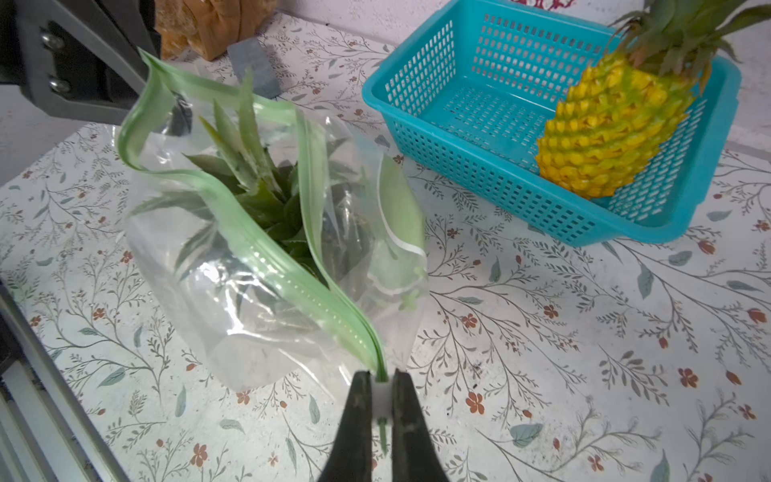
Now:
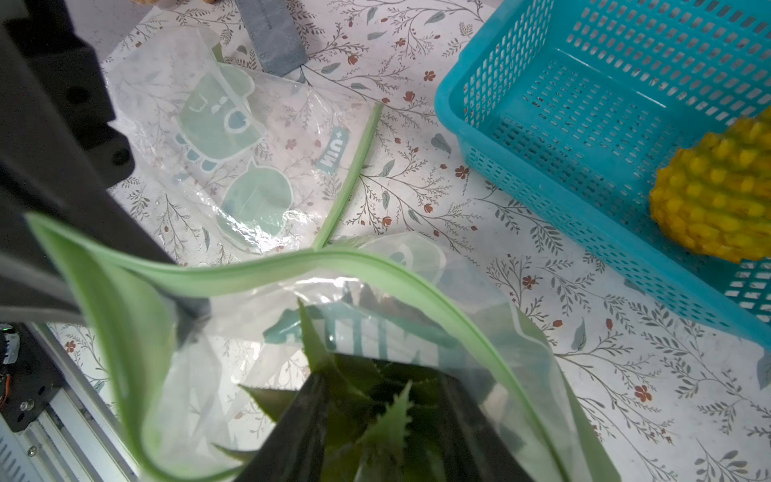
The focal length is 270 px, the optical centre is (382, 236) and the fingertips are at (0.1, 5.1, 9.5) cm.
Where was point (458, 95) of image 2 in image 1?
[383, 87]
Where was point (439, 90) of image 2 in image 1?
[366, 83]
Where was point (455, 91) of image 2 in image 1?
[379, 83]
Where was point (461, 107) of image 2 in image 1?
[387, 100]
